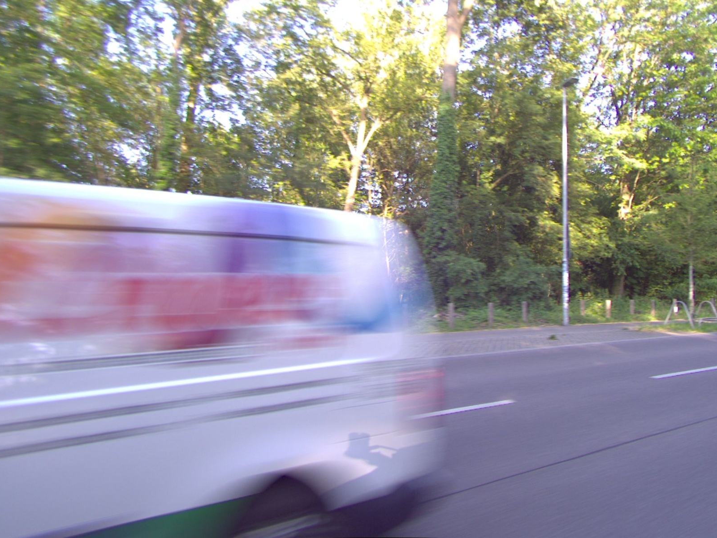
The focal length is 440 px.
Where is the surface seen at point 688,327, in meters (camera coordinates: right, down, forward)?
(10.57, 1.82, 13.44)

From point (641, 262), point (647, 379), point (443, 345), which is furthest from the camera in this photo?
point (641, 262)

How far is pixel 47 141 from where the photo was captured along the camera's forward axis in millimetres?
11741

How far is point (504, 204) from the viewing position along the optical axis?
82.3 ft

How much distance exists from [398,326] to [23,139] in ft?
53.2

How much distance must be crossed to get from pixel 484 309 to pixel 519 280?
1.29ft

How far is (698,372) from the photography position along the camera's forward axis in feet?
23.5

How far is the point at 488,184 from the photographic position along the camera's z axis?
26336 millimetres

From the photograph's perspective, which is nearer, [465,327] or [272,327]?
[272,327]

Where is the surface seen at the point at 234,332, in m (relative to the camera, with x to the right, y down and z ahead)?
(-0.48, 0.24, 1.75)

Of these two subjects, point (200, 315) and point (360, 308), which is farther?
point (360, 308)

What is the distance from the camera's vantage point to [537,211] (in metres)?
20.2

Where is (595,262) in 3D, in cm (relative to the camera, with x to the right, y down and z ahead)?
(1394, -35, 2506)

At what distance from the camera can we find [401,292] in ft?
7.07

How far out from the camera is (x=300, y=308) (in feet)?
6.22

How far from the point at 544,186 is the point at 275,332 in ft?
61.7

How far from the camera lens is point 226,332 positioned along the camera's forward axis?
174cm

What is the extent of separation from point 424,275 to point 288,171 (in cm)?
1260

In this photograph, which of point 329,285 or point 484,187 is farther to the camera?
point 484,187

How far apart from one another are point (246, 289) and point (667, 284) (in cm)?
3181

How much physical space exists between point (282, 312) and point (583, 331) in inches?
519

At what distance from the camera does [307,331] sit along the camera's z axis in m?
1.90

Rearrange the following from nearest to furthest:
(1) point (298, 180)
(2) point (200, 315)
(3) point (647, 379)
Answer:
(2) point (200, 315)
(3) point (647, 379)
(1) point (298, 180)
